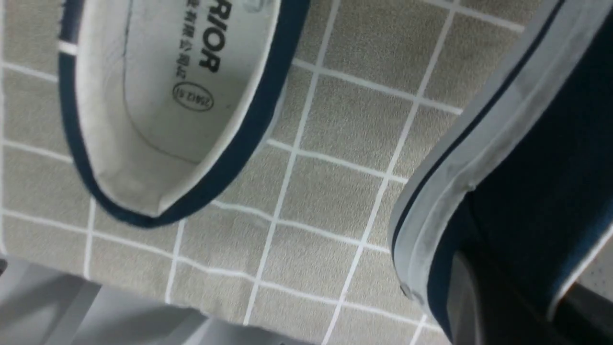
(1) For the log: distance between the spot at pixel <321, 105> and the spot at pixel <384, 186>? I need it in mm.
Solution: 52 mm.
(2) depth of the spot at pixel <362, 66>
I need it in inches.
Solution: 7.8 in.
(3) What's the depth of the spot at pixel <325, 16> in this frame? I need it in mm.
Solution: 190 mm.
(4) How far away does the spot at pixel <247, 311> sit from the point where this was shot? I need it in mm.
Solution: 255 mm.
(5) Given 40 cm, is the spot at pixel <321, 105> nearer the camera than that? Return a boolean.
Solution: True
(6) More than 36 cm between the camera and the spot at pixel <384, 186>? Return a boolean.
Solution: False
